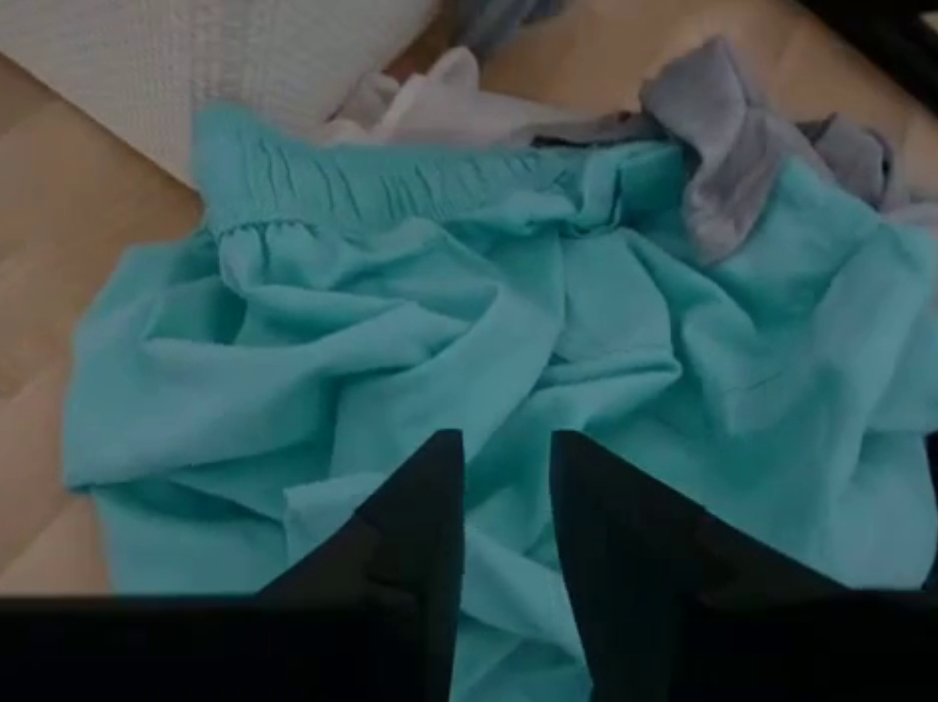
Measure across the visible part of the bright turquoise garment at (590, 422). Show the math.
Real span ≈ 30.0 cm
Endpoints: (72, 381), (922, 449)
Apparent span = sqrt((922 - 72)^2 + (449 - 381)^2) = 853 px
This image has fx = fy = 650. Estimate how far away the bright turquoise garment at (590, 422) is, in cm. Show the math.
Distance = focal length * real span / apparent span = 650 * 30.0 / 853 = 22.9 cm
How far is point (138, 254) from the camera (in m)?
0.27
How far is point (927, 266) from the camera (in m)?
0.21
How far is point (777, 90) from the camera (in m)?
0.50
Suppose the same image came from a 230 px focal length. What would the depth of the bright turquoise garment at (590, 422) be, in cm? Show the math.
Distance = focal length * real span / apparent span = 230 * 30.0 / 853 = 8.1 cm
